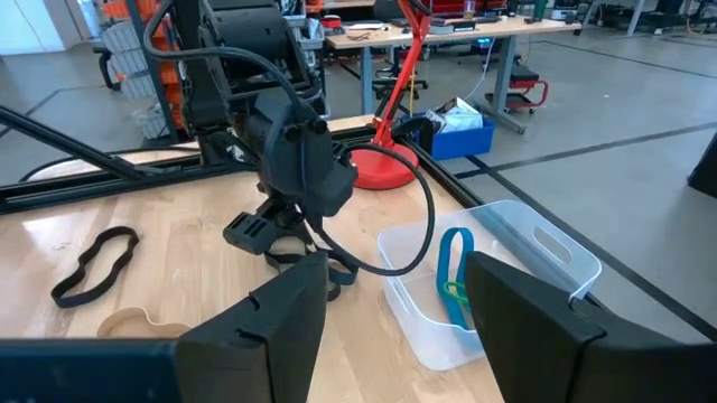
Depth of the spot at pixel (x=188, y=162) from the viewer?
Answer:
70 centimeters
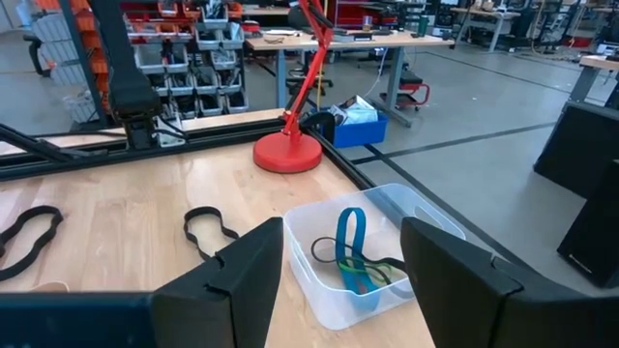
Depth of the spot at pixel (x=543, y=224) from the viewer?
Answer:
179 centimeters
